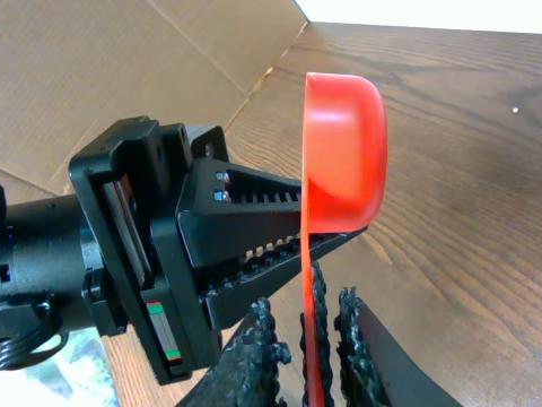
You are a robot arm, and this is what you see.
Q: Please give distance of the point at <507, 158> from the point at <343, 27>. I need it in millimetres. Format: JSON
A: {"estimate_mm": 460}
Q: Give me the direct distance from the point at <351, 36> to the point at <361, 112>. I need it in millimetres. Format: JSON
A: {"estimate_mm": 649}
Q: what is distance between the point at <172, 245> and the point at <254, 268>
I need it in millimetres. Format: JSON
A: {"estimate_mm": 35}
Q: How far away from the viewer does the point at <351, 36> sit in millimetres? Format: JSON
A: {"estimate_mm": 691}
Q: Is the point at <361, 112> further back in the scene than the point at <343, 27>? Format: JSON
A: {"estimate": false}
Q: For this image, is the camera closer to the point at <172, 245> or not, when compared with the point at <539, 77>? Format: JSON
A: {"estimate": true}
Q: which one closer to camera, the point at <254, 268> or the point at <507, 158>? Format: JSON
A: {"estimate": "point at <254, 268>"}
